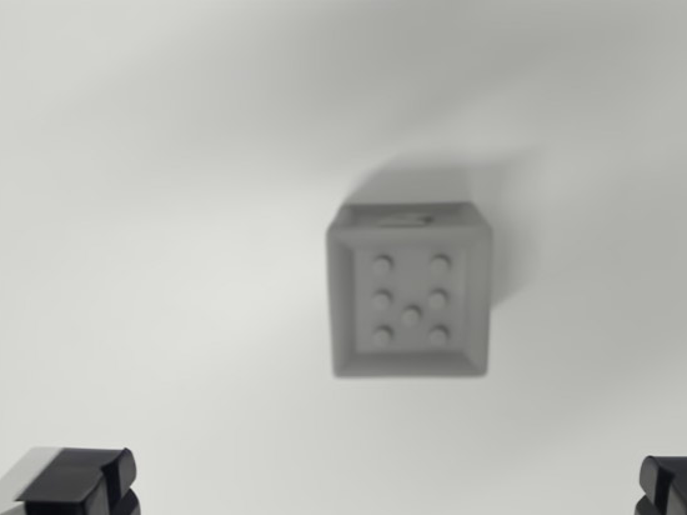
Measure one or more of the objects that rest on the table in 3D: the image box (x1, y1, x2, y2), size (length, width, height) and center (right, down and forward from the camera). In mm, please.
- gray plastic block: [327, 202, 492, 376]; [55, 54, 53]; [26, 9, 239] mm

